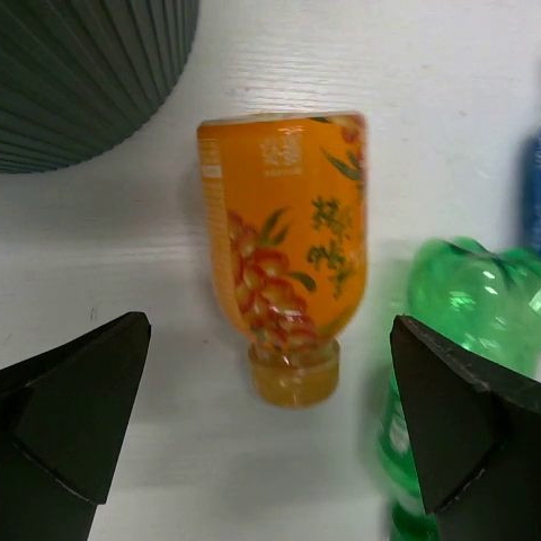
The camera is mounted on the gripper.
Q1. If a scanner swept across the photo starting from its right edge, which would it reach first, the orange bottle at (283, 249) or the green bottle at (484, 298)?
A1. the green bottle

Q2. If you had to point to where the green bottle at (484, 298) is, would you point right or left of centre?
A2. right

